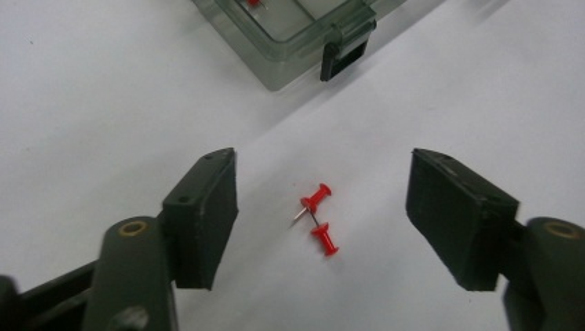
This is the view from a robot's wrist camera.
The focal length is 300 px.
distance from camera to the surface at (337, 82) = 6 in
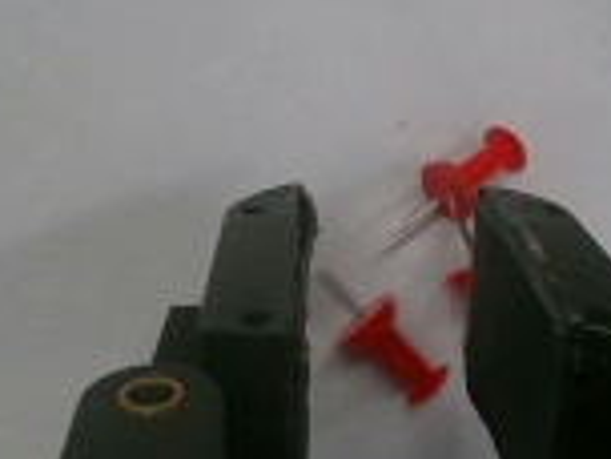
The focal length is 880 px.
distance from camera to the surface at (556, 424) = 3 in
